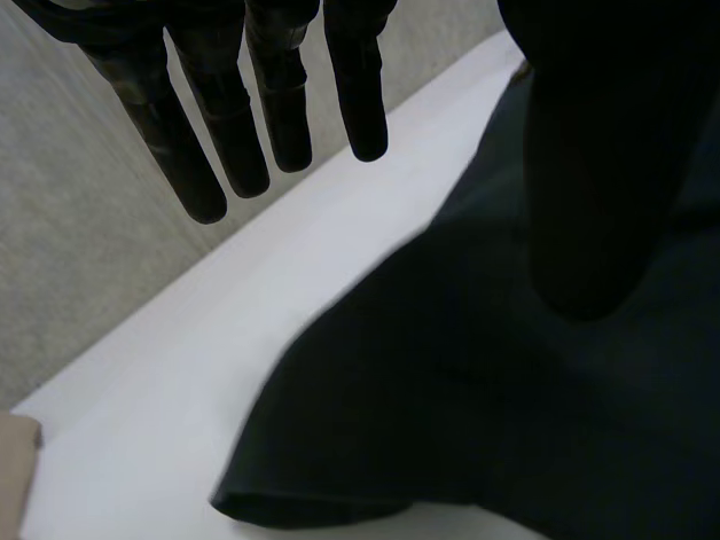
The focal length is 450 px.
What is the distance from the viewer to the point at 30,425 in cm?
36.0

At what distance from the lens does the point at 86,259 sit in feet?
1.592

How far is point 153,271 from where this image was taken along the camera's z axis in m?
0.527

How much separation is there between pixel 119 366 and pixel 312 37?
19.25 inches

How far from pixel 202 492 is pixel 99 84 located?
1.504 ft

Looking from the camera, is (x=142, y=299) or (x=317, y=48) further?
(x=317, y=48)

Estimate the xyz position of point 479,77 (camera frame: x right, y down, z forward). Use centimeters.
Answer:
(15.5, -24.9, 58.3)

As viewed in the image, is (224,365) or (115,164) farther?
(115,164)

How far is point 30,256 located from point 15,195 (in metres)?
0.062

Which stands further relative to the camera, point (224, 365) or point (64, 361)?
point (64, 361)

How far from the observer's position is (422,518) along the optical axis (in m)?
0.143

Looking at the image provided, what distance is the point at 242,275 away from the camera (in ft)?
1.377

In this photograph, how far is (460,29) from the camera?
0.790 metres

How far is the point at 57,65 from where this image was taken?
45.7 cm

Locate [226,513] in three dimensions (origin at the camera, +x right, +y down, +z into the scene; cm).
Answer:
(-5.3, 9.6, 17.5)

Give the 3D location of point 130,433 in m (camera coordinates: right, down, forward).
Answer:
(-0.145, 0.103, 0.280)

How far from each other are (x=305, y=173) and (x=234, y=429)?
18.00 inches

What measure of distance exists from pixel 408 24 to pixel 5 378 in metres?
0.720

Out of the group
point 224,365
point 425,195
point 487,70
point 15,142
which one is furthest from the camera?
point 487,70

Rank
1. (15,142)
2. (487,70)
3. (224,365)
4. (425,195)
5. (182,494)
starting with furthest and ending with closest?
(487,70) > (15,142) > (425,195) > (224,365) > (182,494)

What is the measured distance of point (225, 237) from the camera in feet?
1.885

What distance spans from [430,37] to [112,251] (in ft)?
1.949

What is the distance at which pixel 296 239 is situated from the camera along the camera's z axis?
0.424 meters
